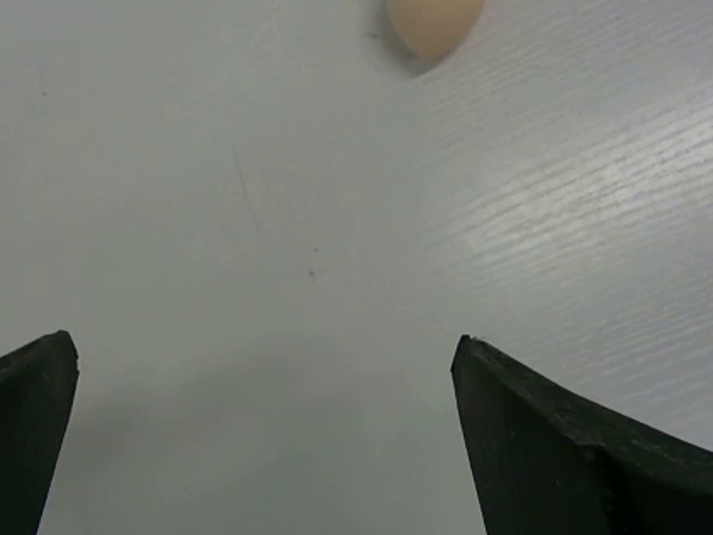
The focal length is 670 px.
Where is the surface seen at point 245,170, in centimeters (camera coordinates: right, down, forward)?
(-4.3, -3.7, 25.4)

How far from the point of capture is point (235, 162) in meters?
0.254

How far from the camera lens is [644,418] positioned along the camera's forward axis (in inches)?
9.42

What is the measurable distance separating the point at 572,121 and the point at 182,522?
0.681 feet

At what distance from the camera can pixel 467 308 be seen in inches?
9.66

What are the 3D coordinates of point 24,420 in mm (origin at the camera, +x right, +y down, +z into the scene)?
(-61, 28, 116)

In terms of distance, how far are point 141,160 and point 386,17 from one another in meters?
0.109

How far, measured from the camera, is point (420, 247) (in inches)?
9.76

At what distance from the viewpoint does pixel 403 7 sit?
0.230 metres

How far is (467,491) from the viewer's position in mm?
242

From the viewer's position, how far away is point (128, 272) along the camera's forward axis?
25.5 cm

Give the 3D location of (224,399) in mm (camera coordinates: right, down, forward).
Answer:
(-50, 50, 249)

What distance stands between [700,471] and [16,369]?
4.20 inches

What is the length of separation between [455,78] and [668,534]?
0.675 feet

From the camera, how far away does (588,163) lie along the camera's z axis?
24.6 centimetres

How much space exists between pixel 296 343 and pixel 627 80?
0.152m

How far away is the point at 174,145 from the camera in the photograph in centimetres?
25.6
